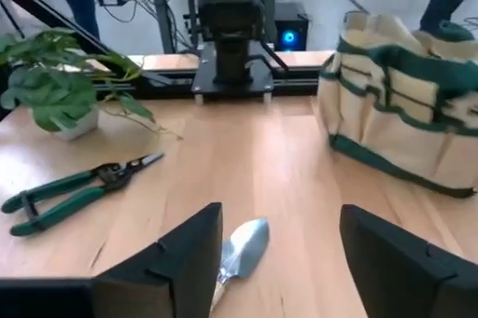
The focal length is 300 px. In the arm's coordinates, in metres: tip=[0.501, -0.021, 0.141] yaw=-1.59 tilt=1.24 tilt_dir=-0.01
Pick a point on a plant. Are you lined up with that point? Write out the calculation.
Plant: pixel (49, 78)
Spot straight below the gripper: below the image
Offset right in the image ≈ -0.237 m
Offset up in the image ≈ 0.234 m
Image right, in the arm's axes = (cos(yaw), sin(yaw)) = (cos(-1.59), sin(-1.59)) = (-0.019, -1.000)
Image up, in the arm's axes = (-sin(yaw), cos(yaw)) = (1.000, -0.019)
Move = offset right · image right + offset up · image up = -0.237 · (-0.019, -1.000) + 0.234 · (1.000, -0.019) = (0.239, 0.233) m
Target = tip + move = (0.501, -0.021) + (0.239, 0.233) = (0.740, 0.212) m
Distance to move = √(0.239² + 0.233²) = 0.334 m
Lined up (within 0.02 m)? 0.334 ≥ 0.02, so no
